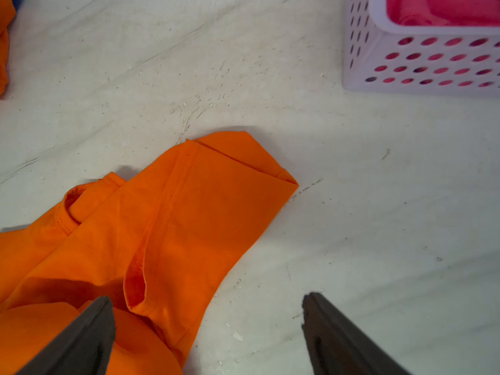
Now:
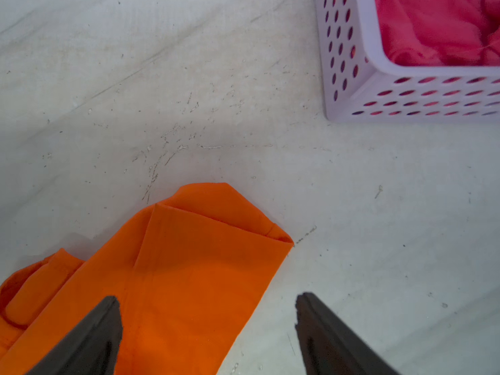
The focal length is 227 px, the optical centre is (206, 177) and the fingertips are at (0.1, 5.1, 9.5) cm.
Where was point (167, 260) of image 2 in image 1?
[191, 186]
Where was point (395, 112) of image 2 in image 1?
[407, 79]
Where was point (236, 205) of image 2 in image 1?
[252, 150]
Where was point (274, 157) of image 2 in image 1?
[290, 118]
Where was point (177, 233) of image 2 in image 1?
[201, 165]
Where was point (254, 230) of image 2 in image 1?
[265, 171]
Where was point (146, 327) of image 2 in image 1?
[170, 235]
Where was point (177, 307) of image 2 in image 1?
[195, 224]
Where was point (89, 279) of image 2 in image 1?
[129, 194]
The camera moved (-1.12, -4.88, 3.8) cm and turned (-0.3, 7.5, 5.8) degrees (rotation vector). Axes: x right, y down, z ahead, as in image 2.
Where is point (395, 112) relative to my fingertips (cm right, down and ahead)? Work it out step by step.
In image 1: (407, 79)
Lens distortion: small
With the camera's turn undone = (407, 79) rotated by (0.3, -7.5, -5.8) degrees = (350, 70)
Parallax in x = 350 - 395 = -45 px
Pixels from centre = 350 - 206 = 144 px
Depth = (focal length · move right - pixels from centre · move ahead) / parallax = (227 · (-1.12) - 144 · 3.8) / (-45) = (-254.24 - 547.2) / (-45) = -801.44 / (-45) = 17.8 cm
Right of the camera ≈ 14.9 cm
Down from the camera ≈ -4.8 cm
From the fingertips = (right, down, depth) - fingertips = (14.9, -4.8, 17.8) - (0.1, 5.1, 9.5) = (14.8, -9.9, 8.3) cm
Between the fingers? no
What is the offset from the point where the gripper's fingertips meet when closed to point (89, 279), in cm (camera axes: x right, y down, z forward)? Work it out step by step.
In image 1: (129, 194)
Lens distortion: small
With the camera's turn undone = (129, 194) rotated by (0.3, -7.5, -5.8) degrees = (96, 203)
Parallax in y = 203 - 279 = -76 px
Pixels from centre = 203 - 177 = 26 px
Depth = (focal length · move down - pixels from centre · move ahead) / parallax = (227 · (-4.88) - 26 · 3.8) / (-76) = (-1107.76 - 98.8) / (-76) = -1206.56 / (-76) = 15.9 cm
Right of the camera ≈ -8.2 cm
Down from the camera ≈ 6.7 cm
From the fingertips = (right, down, depth) - fingertips = (-8.2, 6.7, 15.9) - (0.1, 5.1, 9.5) = (-8.3, 1.6, 6.4) cm
Between the fingers? no
